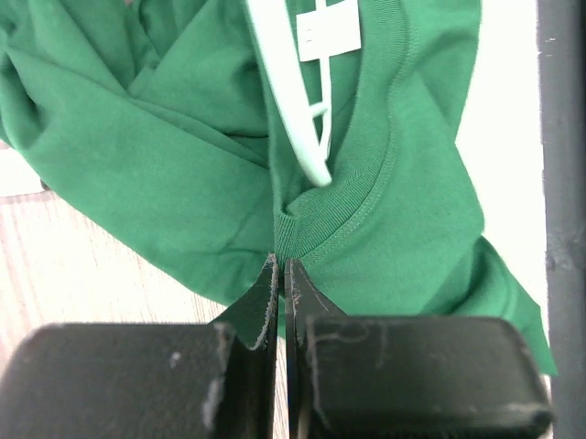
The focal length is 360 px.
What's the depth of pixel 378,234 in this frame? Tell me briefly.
The camera is 17.3 centimeters from pixel 378,234.

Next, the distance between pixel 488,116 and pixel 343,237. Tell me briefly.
About 12.4 centimeters apart.

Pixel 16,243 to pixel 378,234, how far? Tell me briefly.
approx 28.4 centimeters

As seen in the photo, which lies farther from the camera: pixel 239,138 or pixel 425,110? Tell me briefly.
The farther one is pixel 239,138.

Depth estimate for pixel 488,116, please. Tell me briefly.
It's 21.1 centimeters away.

